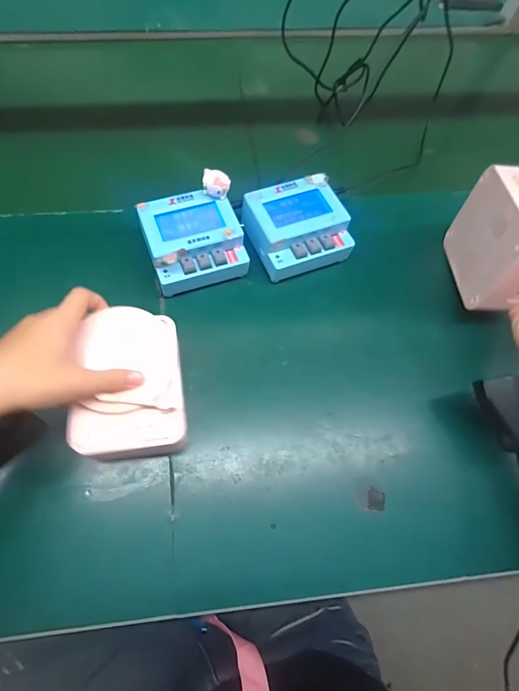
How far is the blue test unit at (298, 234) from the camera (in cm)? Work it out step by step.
Edge pixels: (250, 240), (346, 209)
Actual span ≈ 11.9 cm
Span in the image = √((346 - 250)² + (240 - 209)²) = 101 px
Focal length ≈ 350 px
Depth = focal length × actual span / span in the image = 350 × 11.9 / 101 = 41.2 cm
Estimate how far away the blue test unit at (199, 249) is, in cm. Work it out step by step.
Edge pixels: (182, 193), (208, 285)
Actual span ≈ 11.0 cm
Span in the image = √((208 - 182)² + (285 - 193)²) = 96 px
Depth = focal length × actual span / span in the image = 350 × 11.0 / 96 = 40.1 cm
